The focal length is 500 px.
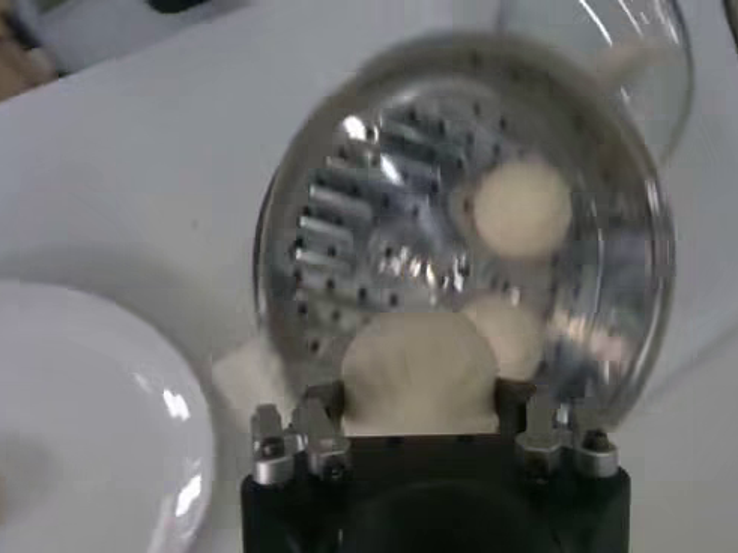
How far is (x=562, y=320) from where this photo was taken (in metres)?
0.41

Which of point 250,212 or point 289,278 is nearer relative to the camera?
point 289,278

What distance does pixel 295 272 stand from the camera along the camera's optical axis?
0.36 m

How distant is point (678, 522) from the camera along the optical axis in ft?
2.10

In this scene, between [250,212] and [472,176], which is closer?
[472,176]

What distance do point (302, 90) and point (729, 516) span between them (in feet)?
2.65

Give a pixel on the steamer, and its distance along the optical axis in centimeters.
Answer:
[465,256], 38.6 centimeters

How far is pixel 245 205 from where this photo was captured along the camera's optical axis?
1.609ft

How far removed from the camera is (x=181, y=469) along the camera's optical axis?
18.63 inches

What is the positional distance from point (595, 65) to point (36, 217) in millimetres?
564

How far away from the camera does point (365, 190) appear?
0.37m

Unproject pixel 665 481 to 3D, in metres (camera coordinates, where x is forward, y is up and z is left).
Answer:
(0.633, -0.278, -0.402)

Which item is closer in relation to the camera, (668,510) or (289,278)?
(289,278)

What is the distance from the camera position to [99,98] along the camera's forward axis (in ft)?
1.50

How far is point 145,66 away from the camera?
0.47 metres

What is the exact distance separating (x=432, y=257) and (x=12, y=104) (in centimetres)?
37.8

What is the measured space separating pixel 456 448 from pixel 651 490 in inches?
24.70

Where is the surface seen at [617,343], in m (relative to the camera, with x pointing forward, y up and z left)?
(0.381, -0.054, -0.199)
